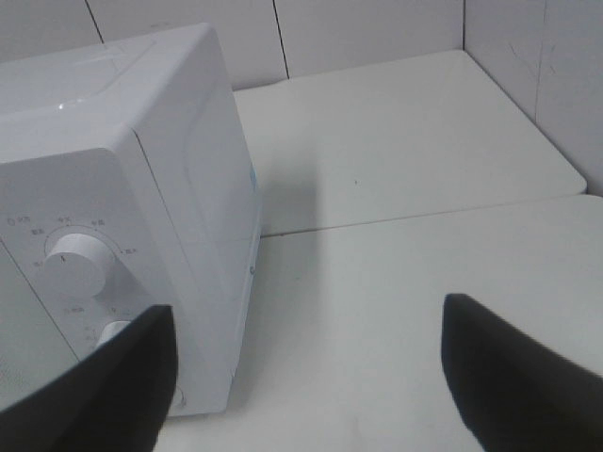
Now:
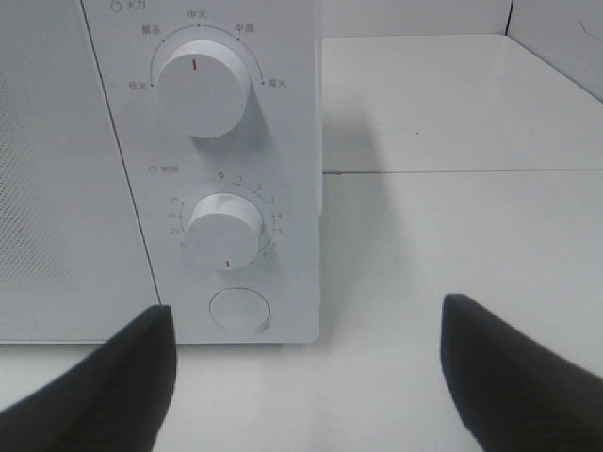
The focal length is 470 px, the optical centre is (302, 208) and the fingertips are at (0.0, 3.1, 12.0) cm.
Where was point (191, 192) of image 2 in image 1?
[97, 322]
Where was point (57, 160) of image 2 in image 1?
out of view
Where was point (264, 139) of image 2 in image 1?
[135, 285]
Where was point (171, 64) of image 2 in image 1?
[48, 258]
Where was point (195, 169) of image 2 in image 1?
[95, 308]
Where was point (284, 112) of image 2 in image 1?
[140, 265]
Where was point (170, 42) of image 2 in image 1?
[52, 237]
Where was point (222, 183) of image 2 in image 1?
[116, 314]
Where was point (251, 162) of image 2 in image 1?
[131, 299]
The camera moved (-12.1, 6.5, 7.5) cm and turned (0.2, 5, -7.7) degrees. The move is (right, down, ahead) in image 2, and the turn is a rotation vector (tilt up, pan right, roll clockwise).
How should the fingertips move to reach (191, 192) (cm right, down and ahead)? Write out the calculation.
Match in image 1: (97, 322)
Lens distortion: small
Without the rotation = (97, 322) rotated by (-0.2, -5, 7.7) degrees = (32, 296)
Shift in x = 32 - 191 = -159 px
Pixels from centre = 32 - 302 = -270 px
Depth = (focal length * move right - pixels from centre * move ahead) / shift = (470 * (-12.1) - (-270) * 7.5) / (-159) = (-5687 - (-2025)) / (-159) = -3662 / (-159) = 23.0 cm
Right of the camera = (x - centre x) * depth / focal length = (191 - 302) * 23.0 / 470 = -5.4 cm
Down from the camera = (y - centre y) * depth / focal length = (192 - 208) * 23.0 / 470 = -0.8 cm
Offset = (right, down, depth) - fingertips = (-5.4, -0.8, 23.0) - (0.0, 3.1, 12.0) = (-5.4, -3.9, 11.0) cm
Between the fingers? no
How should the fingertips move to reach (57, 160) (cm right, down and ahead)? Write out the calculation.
Match in image 1: out of view, so can't triangulate
Depth by eye ~ 22.8 cm
Right of the camera ~ -11.7 cm
Down from the camera ~ -2.3 cm
Offset = (right, down, depth) - fingertips = (-11.7, -2.3, 22.8) - (0.0, 3.1, 12.0) = (-11.7, -5.4, 10.8) cm
Between the fingers? no
